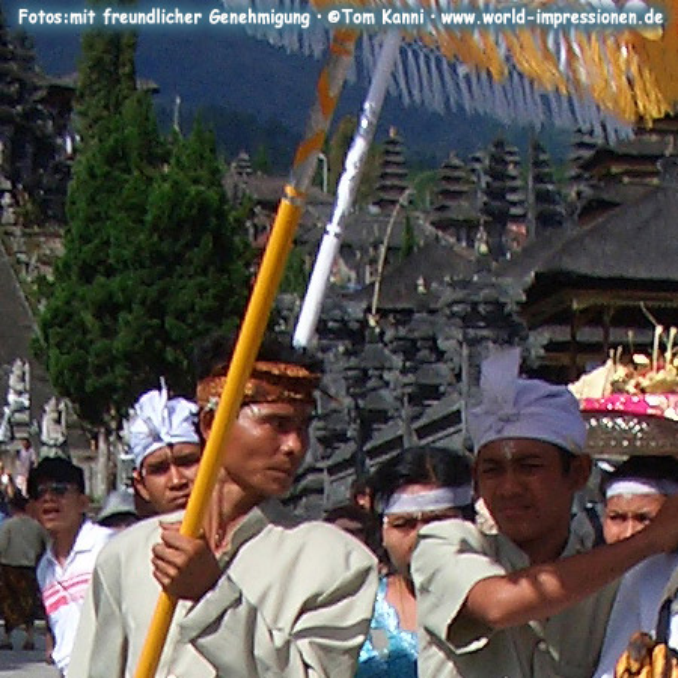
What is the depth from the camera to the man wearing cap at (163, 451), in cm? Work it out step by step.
Opposite edges: (161, 387), (171, 512)
Physical size parallel to the image plane ≈ 33.0 cm
Size in pixels = sqrt((171 - 161)^2 + (512 - 387)^2) = 125 px
Focal length ≈ 3580 px
Distance = focal length * physical size / size in pixels = 3580 * 33.0 / 125 = 945.1 cm
